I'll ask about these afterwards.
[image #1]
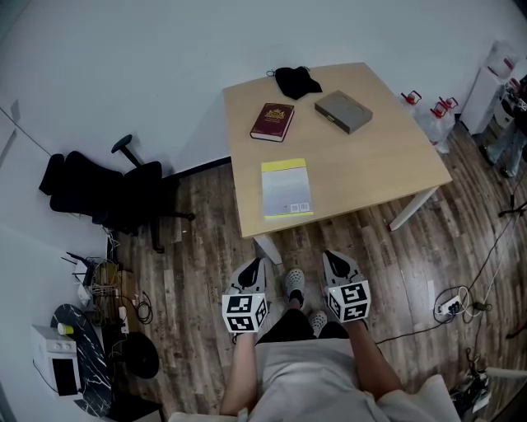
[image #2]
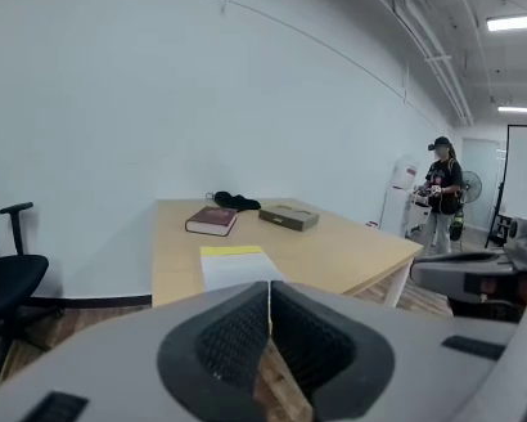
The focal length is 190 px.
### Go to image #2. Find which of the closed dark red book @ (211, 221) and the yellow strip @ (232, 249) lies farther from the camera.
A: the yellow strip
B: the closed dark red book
B

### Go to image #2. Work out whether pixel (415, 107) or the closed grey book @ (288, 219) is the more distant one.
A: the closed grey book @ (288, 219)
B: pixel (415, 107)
B

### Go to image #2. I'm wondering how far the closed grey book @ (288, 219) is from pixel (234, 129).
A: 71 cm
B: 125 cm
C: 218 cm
A

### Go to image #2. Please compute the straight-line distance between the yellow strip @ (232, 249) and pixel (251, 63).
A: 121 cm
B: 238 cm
A

